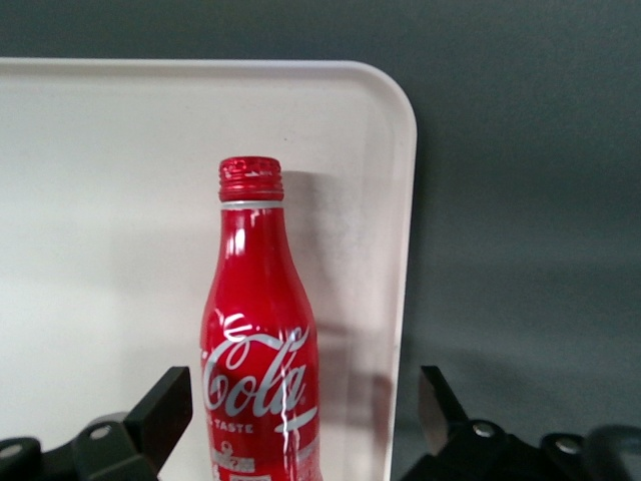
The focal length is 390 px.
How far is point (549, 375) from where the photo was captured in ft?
0.629

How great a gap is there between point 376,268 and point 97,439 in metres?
0.139

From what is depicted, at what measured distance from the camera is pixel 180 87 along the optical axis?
209 mm

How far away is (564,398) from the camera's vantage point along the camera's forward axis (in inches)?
7.53

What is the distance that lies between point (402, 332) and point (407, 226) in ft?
0.181

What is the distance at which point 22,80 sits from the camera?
0.724ft

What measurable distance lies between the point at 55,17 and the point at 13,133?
7.1 centimetres

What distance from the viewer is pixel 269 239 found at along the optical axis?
16.0 cm

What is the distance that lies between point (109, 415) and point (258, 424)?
0.107m

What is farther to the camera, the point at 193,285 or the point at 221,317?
the point at 193,285

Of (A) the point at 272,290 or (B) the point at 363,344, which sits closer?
(A) the point at 272,290

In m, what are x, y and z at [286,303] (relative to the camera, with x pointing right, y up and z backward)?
(-0.016, -0.025, -0.158)

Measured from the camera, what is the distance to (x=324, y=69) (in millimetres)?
194

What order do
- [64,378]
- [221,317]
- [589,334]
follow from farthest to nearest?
[64,378] > [589,334] > [221,317]

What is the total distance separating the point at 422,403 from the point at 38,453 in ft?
0.363

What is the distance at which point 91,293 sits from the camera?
8.69 inches

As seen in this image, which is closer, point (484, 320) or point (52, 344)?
point (484, 320)

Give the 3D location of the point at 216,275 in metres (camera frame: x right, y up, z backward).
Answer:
(-0.046, -0.015, -0.165)

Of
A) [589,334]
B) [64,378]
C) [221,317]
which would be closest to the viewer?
[221,317]

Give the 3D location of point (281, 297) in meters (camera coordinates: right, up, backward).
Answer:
(-0.018, -0.023, -0.157)

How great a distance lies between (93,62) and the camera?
0.210 m

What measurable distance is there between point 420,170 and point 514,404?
0.128 metres

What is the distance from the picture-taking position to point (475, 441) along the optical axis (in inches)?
3.57
